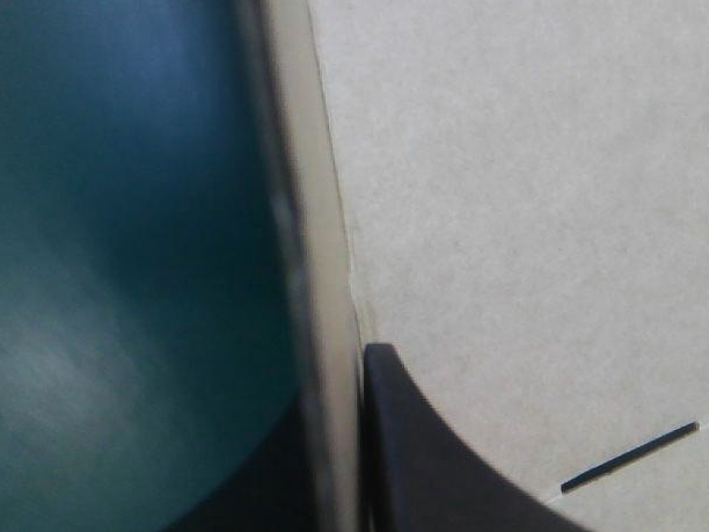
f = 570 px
[INFO] estimated depth of the spot at 648,253: 8 in.
[INFO] the spot at 658,519 depth: 9 in.
[INFO] the spot at 385,299 observed depth: 8 in.
[INFO] camera range to the spot at 445,322: 8 in.
[INFO] the spot at 662,34 distance from lens: 8 in.
[INFO] 3D dist the spot at 662,34 to the spot at 658,519: 7 in.
